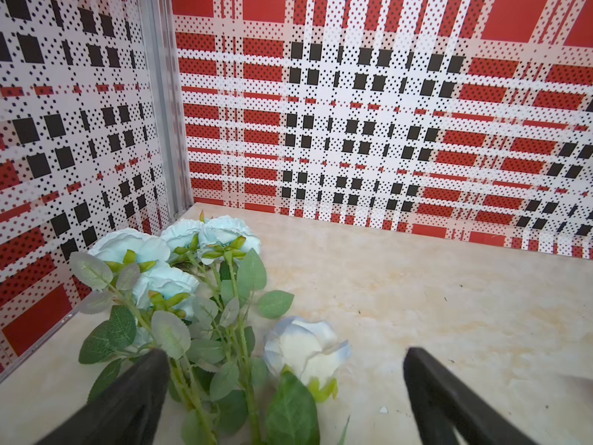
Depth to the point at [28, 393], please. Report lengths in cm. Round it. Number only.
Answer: 20
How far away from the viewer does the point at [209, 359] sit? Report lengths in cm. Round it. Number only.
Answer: 22
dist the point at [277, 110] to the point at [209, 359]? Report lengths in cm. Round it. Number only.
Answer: 39
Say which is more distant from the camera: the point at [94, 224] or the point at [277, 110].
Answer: point at [277, 110]
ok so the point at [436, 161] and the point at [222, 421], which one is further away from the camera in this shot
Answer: point at [436, 161]
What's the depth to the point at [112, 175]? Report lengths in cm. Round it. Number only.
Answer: 36
